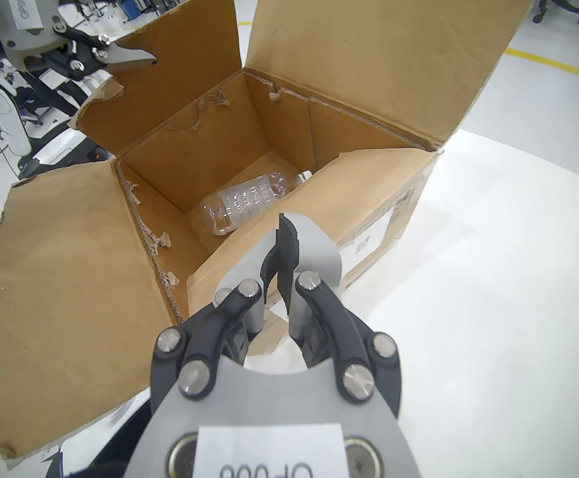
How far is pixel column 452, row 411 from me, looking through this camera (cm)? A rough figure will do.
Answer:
I'd estimate 20cm.
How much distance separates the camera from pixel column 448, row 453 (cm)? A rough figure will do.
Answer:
Close to 19cm.
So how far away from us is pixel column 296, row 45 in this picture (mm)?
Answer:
Around 254mm.
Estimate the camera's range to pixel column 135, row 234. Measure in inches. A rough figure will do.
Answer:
Its depth is about 8in.
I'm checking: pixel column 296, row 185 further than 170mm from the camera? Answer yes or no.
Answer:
Yes
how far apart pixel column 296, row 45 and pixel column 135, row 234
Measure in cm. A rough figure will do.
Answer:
The distance is about 29cm.
